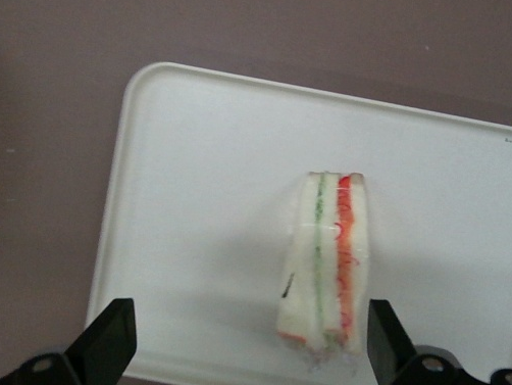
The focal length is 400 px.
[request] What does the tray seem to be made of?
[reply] The tray seems to be made of plastic.
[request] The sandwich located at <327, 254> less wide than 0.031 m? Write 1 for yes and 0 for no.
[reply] 0
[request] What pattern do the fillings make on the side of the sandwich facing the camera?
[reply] Green and red-orange stripes
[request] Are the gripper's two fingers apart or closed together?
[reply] The two fingers are apart, with a wide gap between them.
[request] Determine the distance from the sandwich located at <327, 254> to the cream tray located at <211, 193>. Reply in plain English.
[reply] distance from the sandwich located at <327, 254> to the cream tray located at <211, 193> is roughly 0.113 m
